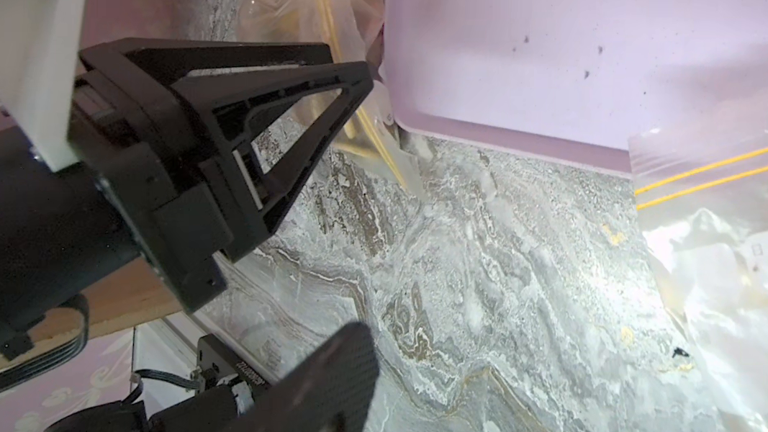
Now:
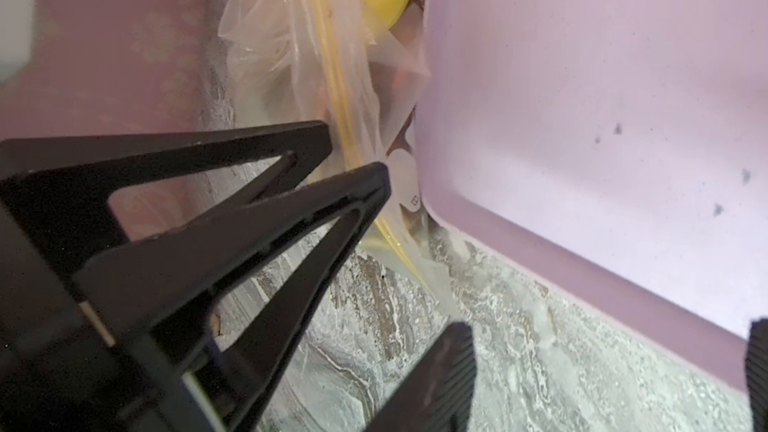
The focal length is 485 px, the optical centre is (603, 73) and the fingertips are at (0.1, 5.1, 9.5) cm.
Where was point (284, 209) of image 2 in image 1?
[295, 73]
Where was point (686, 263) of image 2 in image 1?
[571, 111]
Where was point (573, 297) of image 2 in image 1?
[505, 152]
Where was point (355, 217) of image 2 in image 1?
[345, 98]
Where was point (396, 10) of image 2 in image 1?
out of view
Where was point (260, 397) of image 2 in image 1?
[282, 198]
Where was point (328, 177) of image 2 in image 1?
[326, 66]
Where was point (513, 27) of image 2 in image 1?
out of view
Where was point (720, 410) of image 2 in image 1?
[597, 197]
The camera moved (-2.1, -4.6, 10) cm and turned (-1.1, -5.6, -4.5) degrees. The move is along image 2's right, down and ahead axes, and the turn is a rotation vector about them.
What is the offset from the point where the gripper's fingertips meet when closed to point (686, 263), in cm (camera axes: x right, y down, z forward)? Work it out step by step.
Match in image 1: (571, 111)
Lens distortion: small
With the camera's turn undone = (571, 111) rotated by (1.1, 5.6, 4.5) degrees = (616, 101)
Parallax in y = 101 − 263 = -162 px
Pixels from centre = 101 − 73 = 28 px
Depth = (focal length × move down − pixels from centre × move ahead) ÷ parallax = (485 × (-4.6) − 28 × 10) ÷ (-162) = (-2231 − 280) ÷ (-162) = -2511 ÷ (-162) = 15.5 cm
Right of the camera ≈ 2.7 cm
Down from the camera ≈ 5.7 cm
From the fingertips = (right, down, depth) − fingertips = (2.7, 5.7, 15.5) − (0.1, 5.1, 9.5) = (2.6, 0.6, 6.0) cm
Is that point where the fingertips would close? no
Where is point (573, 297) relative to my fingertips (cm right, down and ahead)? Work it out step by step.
Match in image 1: (505, 152)
Lens distortion: small
With the camera's turn undone = (505, 152) rotated by (1.1, 5.6, 4.5) degrees = (548, 135)
Parallax in y = 135 − 297 = -162 px
Pixels from centre = 135 − 73 = 62 px
Depth = (focal length × move down − pixels from centre × move ahead) ÷ parallax = (485 × (-4.6) − 62 × 10) ÷ (-162) = (-2231 − 620) ÷ (-162) = -2851 ÷ (-162) = 17.6 cm
Right of the camera ≈ -1.1 cm
Down from the camera ≈ 7.6 cm
From the fingertips = (right, down, depth) − fingertips = (-1.1, 7.6, 17.6) − (0.1, 5.1, 9.5) = (-1.2, 2.5, 8.1) cm
Is that point where the fingertips would close? no
